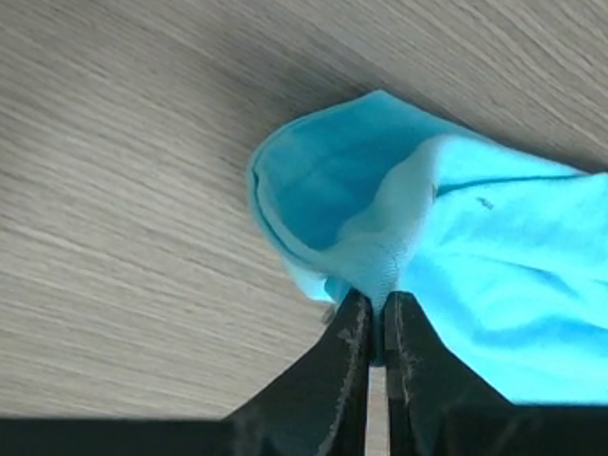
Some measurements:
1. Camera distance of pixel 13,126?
9.3 in.
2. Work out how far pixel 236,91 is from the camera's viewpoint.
I'd say 10.0 in.
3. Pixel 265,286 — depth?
It's about 11.5 in away.
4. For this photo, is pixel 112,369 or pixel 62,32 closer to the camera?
The closer one is pixel 62,32.
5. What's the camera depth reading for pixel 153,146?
Close to 10.0 in.
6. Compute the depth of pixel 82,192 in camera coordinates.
About 9.9 in from the camera.
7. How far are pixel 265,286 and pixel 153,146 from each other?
The distance is about 3.0 in.
